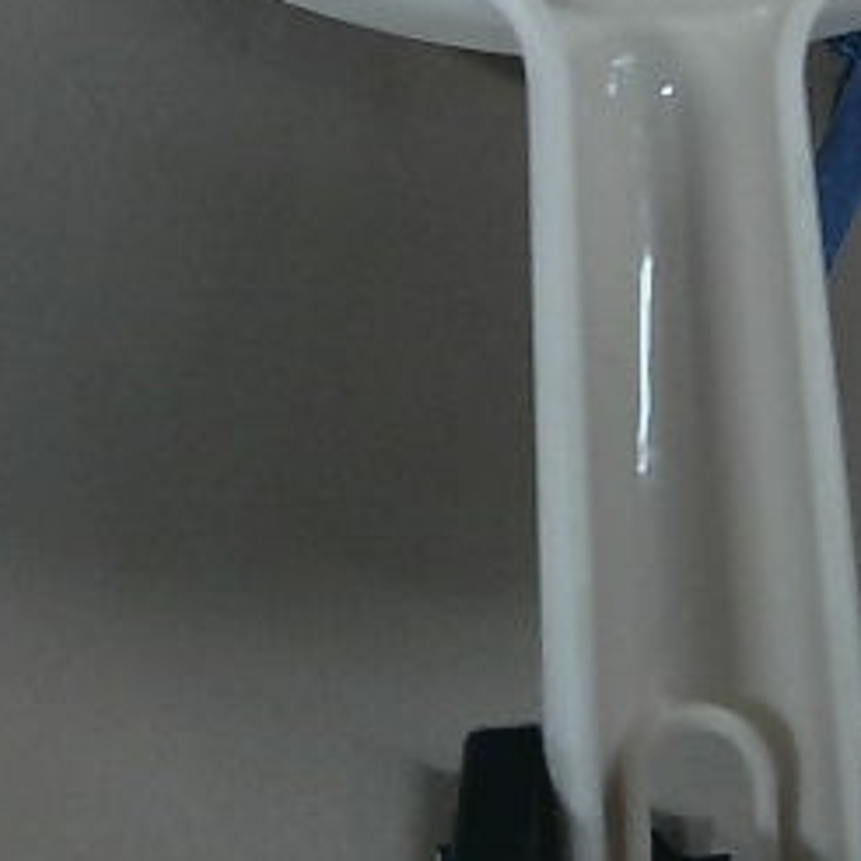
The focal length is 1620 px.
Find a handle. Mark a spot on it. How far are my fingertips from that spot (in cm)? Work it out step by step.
Where the fingertips would meet: pixel (705, 843), depth ≈ 16.0 cm
Handle: pixel (698, 579), depth ≈ 15.3 cm
Forward = object depth - fingertip depth = 15.3 - 16.0 = -0.7 cm
Right of the fingertips ≈ -0.1 cm
Down from the fingertips ≈ -2.7 cm
Total distance = sqrt(forward^2 + right^2 + down^2) = sqrt((-0.7)^2 + (-0.1)^2 + (-2.7)^2) = 2.8 cm
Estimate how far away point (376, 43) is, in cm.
28.1
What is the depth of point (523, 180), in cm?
28.2
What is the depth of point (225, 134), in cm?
28.0
